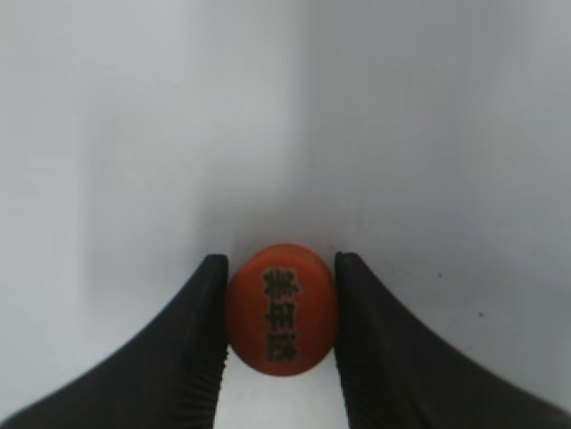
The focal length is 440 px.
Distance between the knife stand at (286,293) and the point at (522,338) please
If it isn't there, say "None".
None
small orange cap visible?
Yes.
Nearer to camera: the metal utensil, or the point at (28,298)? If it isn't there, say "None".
None
